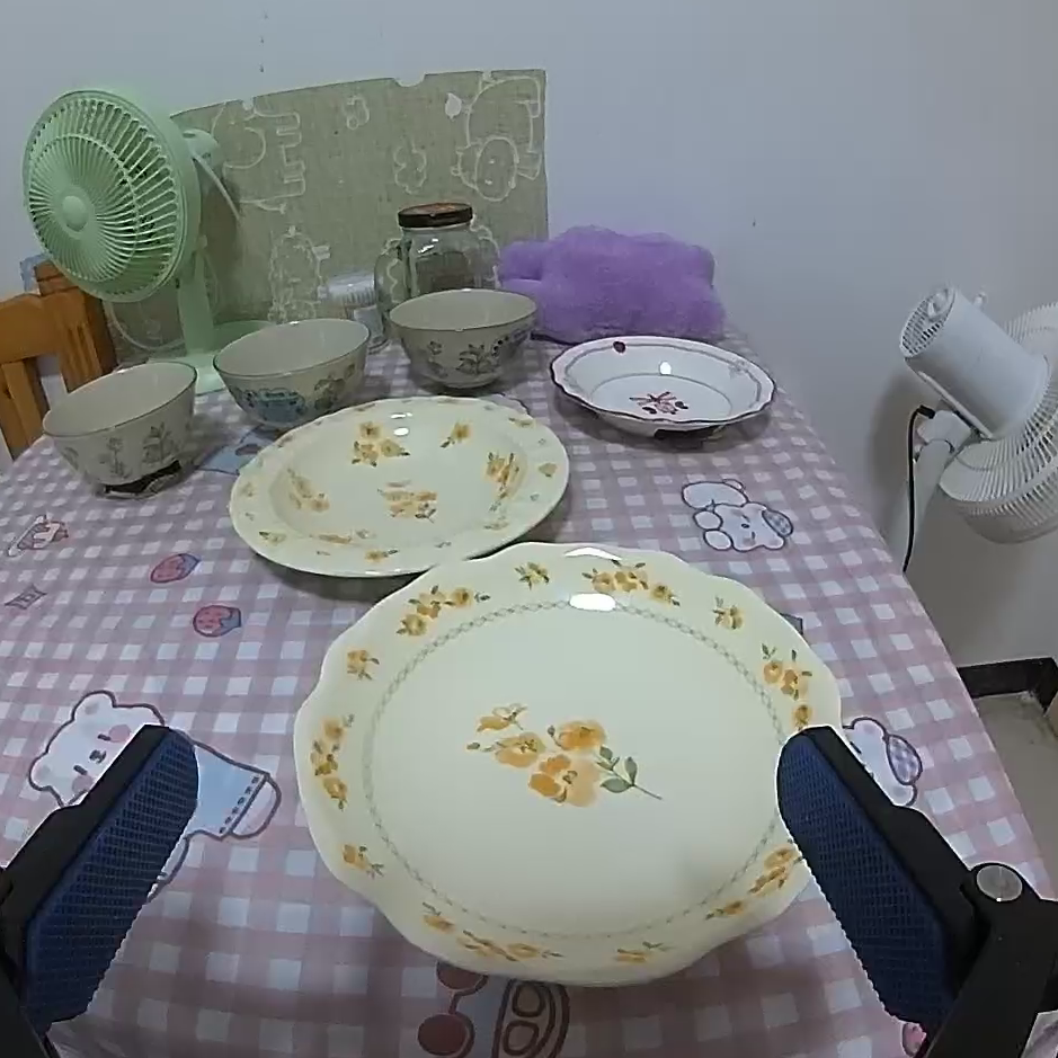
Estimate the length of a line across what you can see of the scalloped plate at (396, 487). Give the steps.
Actual size: about 20.3 cm
Edge pixels: (235, 526), (562, 447)
Size in pixels = sqrt((562 - 235)^2 + (526 - 447)^2) = 336 px
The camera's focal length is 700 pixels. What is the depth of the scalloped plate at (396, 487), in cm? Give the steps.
Depth = focal length * actual size / size in pixels = 700 * 20.3 / 336 = 42.3 cm
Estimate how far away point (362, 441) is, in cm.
48.1
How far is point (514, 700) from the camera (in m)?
0.301
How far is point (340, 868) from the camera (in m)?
0.206
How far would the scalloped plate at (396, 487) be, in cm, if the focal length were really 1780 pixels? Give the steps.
Depth = focal length * actual size / size in pixels = 1780 * 20.3 / 336 = 107.5 cm
